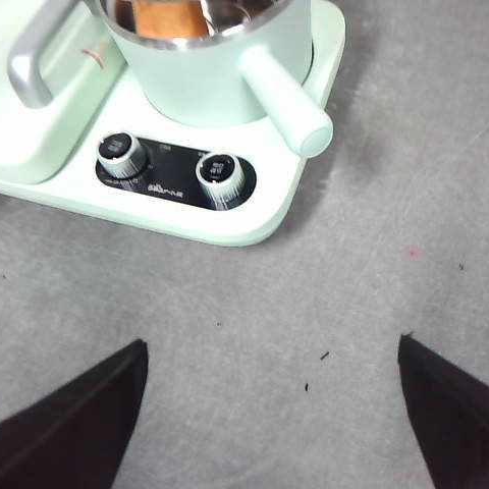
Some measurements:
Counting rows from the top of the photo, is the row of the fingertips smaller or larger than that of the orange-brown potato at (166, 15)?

larger

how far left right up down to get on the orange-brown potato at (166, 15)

7.4 cm to the left; 10.4 cm up

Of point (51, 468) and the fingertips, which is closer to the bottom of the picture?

point (51, 468)

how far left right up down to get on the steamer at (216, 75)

3.9 cm to the left; 6.5 cm up

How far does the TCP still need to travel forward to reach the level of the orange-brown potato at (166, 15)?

25.9 cm

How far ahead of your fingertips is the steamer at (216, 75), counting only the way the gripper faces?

23.8 cm

